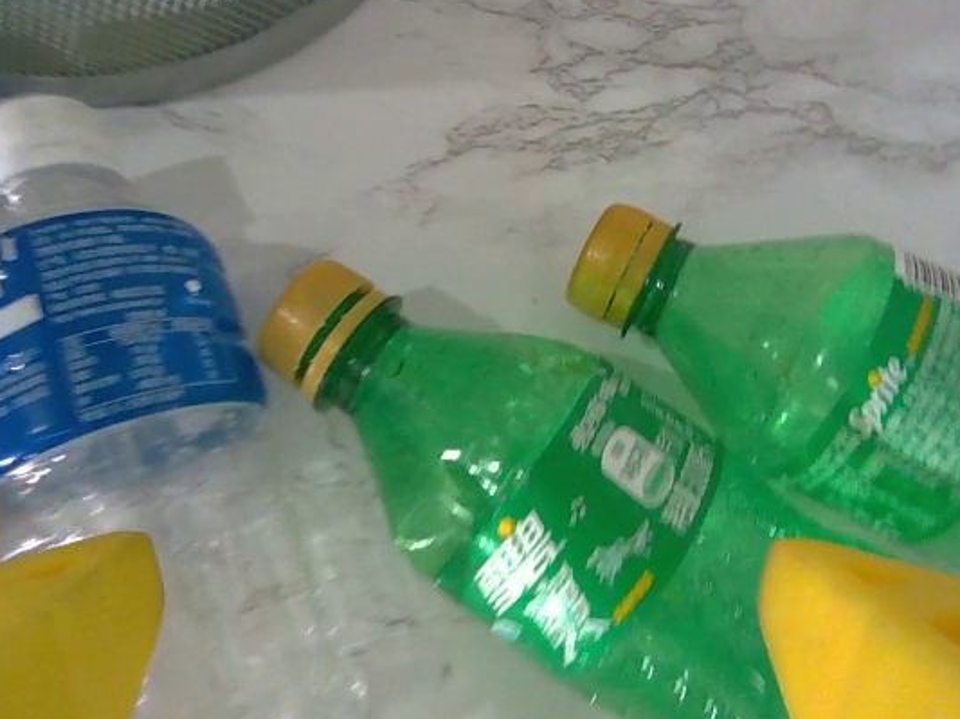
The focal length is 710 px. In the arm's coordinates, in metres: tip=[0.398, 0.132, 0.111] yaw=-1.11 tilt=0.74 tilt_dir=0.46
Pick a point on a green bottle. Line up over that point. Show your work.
Green bottle: pixel (566, 510)
Where the gripper would land: (463, 560)
Offset right in the image ≈ 0.019 m
Offset up in the image ≈ 0.009 m
Image right, in the arm's axes = (cos(yaw), sin(yaw)) = (cos(-1.11), sin(-1.11)) = (0.445, -0.896)
Image up, in the arm's axes = (-sin(yaw), cos(yaw)) = (0.896, 0.445)
Move = offset right · image right + offset up · image up = 0.019 · (0.445, -0.896) + 0.009 · (0.896, 0.445) = (0.017, -0.013) m
Target = tip + move = (0.398, 0.132) + (0.017, -0.013) = (0.415, 0.119) m
Distance to move = √(0.017² + (-0.013)²) = 0.021 m
Lined up to begin with (within 0.02 m)? 0.021 ≥ 0.02, so no
